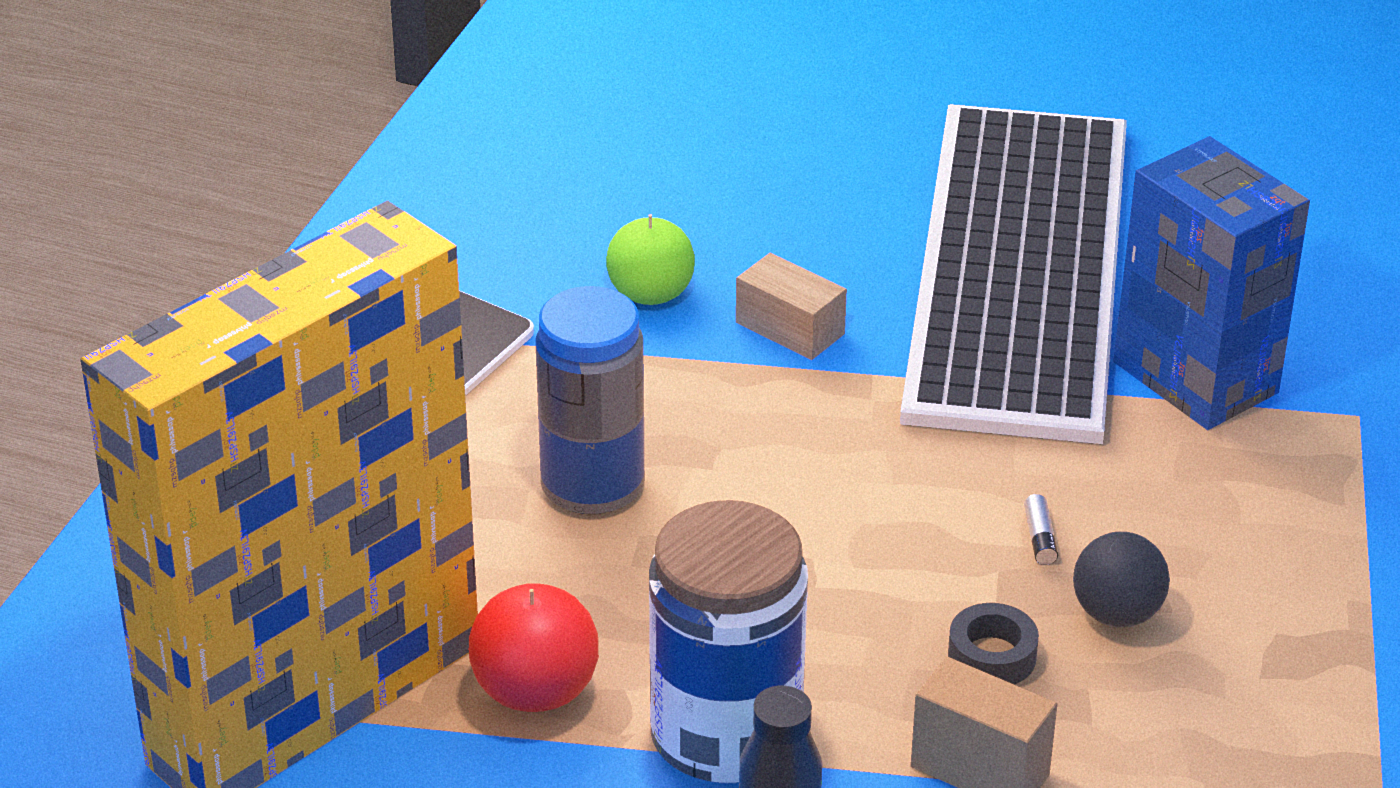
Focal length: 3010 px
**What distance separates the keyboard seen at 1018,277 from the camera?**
204cm.

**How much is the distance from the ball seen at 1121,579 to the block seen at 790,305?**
33cm.

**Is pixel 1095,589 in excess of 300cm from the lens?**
No.

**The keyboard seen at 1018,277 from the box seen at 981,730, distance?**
47cm.

